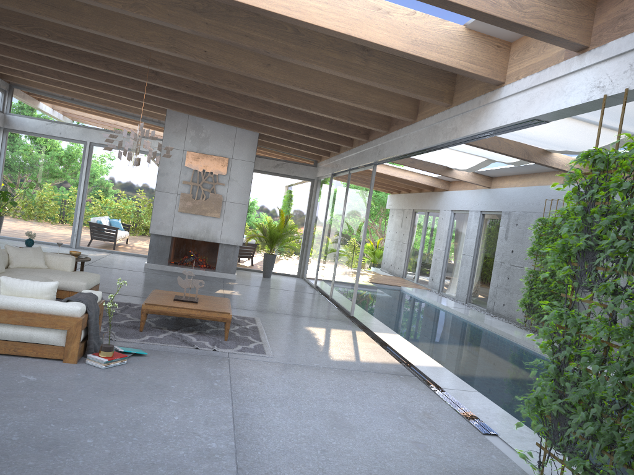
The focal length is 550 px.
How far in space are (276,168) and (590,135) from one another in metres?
8.23

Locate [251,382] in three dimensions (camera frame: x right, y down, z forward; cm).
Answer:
(-62, 137, 518)

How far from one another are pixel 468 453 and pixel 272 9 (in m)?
3.97

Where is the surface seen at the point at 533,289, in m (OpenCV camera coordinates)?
(4.42, 1.07, 11.22)

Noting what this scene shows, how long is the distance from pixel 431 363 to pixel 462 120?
312 cm

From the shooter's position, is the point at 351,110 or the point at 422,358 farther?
the point at 351,110

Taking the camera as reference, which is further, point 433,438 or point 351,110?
point 351,110

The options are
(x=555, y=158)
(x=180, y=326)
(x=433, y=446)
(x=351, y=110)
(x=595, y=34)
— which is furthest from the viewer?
(x=555, y=158)

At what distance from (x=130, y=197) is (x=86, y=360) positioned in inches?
377

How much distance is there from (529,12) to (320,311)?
681cm

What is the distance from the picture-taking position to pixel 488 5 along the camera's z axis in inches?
149

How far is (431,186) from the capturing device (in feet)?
55.2

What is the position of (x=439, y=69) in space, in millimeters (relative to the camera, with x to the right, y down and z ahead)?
(1383, -1901, 6211)

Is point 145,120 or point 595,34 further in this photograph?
point 145,120

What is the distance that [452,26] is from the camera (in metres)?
4.98

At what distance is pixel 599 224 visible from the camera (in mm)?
3333

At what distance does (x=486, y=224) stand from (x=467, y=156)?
2774 mm

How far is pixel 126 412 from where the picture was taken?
4043 mm

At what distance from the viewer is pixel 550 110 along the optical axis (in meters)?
4.36

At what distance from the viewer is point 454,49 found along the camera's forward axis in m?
5.00

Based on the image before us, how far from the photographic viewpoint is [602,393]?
3.34 meters

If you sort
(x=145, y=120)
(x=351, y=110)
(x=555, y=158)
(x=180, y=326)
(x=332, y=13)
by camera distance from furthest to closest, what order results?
(x=145, y=120)
(x=555, y=158)
(x=351, y=110)
(x=180, y=326)
(x=332, y=13)

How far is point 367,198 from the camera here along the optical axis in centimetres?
986
